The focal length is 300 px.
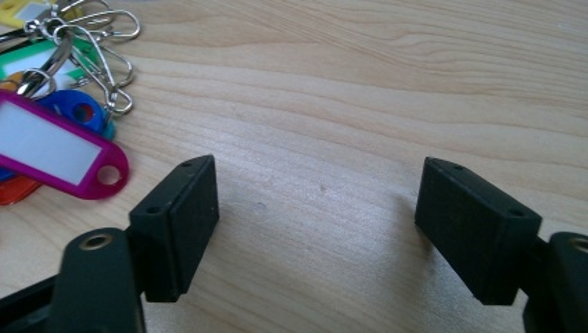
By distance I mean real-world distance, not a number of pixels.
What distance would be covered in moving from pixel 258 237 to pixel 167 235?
0.043 m

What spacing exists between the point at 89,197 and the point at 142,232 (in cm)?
5.6

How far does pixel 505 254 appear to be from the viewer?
6.3 cm

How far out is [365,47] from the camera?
0.146m

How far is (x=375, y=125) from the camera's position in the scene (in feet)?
0.407

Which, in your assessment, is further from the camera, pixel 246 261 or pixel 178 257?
pixel 246 261

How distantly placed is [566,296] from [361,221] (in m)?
0.059

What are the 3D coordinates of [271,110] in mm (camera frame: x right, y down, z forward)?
(-9, -24, 127)

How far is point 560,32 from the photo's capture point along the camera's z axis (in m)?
0.153

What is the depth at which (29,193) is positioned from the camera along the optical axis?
0.108 metres

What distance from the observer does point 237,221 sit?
10.4 cm

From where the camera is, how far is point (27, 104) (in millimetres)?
92

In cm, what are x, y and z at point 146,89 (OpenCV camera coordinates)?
(-6.5, -3.4, 13.2)

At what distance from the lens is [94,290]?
0.048 meters

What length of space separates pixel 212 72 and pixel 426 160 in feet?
0.323

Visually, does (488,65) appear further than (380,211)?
Yes

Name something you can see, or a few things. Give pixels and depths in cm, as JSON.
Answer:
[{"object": "purple tag", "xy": [56, 147], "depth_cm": 9.6}]

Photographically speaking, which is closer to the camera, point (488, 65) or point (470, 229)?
point (470, 229)
